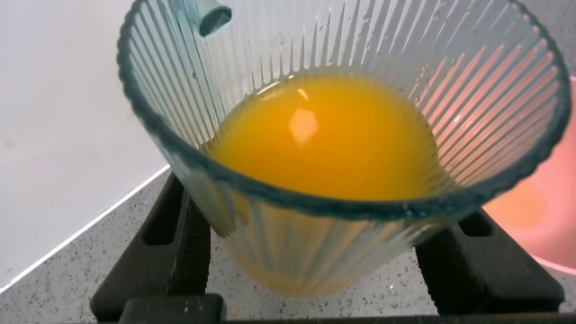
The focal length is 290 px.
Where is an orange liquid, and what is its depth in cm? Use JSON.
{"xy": [328, 134], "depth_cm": 11.2}
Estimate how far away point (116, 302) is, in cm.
6.1
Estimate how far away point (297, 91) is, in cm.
12.2
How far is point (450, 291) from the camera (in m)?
0.076
